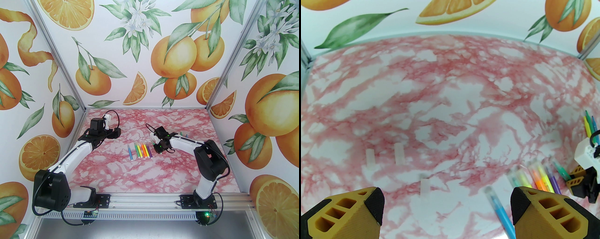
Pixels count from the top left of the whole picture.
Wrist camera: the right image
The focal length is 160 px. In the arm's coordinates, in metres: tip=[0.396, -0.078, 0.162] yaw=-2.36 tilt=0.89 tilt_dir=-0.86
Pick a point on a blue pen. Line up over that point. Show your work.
Blue pen: at (500, 214)
Going straight down, the gripper lands at: (430, 189)
Offset right in the image ≈ 0.118 m
Offset up in the image ≈ -0.053 m
Image right, in the arm's axes = (cos(yaw), sin(yaw)) = (cos(-2.36), sin(-2.36)) = (-0.710, -0.704)
Image up, in the arm's axes = (-sin(yaw), cos(yaw)) = (0.704, -0.710)
Move = offset right × image right + offset up × image up = 0.118 × (-0.710, -0.704) + (-0.053) × (0.704, -0.710) = (-0.121, -0.045) m
Goal = tip + move = (0.396, -0.078) + (-0.121, -0.045) = (0.275, -0.123) m
Length of the move = √((-0.121)² + (-0.045)²) = 0.129 m
Lined up to begin with (within 0.02 m)? 0.129 ≥ 0.02, so no
